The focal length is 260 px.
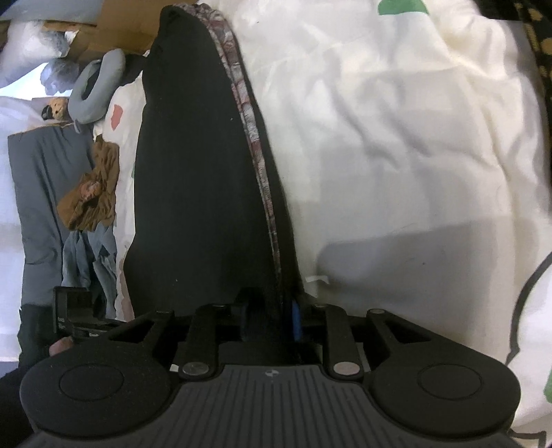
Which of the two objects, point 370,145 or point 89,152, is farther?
point 89,152

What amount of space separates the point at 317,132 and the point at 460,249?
0.313 ft

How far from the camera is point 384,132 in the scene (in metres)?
0.10

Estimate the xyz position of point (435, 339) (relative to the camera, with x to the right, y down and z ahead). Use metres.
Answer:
(0.049, 0.032, 0.062)

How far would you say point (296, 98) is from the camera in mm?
145

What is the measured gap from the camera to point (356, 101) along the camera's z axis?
0.11 meters

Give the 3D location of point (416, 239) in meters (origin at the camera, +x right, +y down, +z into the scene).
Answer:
(0.059, 0.002, 0.095)

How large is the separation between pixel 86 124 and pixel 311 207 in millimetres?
921

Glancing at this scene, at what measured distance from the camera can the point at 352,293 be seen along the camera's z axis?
0.12 m

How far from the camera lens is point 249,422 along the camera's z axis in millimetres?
38

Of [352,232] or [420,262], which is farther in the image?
[352,232]

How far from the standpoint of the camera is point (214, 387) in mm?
48

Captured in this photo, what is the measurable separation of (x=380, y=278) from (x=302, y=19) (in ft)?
0.61

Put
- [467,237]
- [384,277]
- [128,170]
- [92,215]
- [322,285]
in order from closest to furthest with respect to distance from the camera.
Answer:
[467,237] < [384,277] < [322,285] < [128,170] < [92,215]

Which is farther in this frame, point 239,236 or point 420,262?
point 239,236

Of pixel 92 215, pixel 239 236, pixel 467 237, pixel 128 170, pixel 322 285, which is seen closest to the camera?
pixel 467 237

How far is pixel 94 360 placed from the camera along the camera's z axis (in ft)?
0.16

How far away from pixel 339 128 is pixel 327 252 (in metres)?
0.07

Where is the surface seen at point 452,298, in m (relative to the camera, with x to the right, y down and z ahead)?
(0.071, 0.026, 0.082)

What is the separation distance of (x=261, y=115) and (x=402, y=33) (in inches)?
4.15

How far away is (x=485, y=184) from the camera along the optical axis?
2.79 inches

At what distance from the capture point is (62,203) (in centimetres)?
64.7

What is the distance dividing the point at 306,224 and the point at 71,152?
37.41 inches
